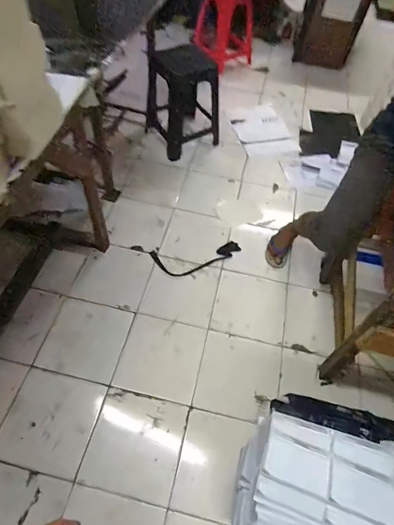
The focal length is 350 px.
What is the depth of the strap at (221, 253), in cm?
154.3
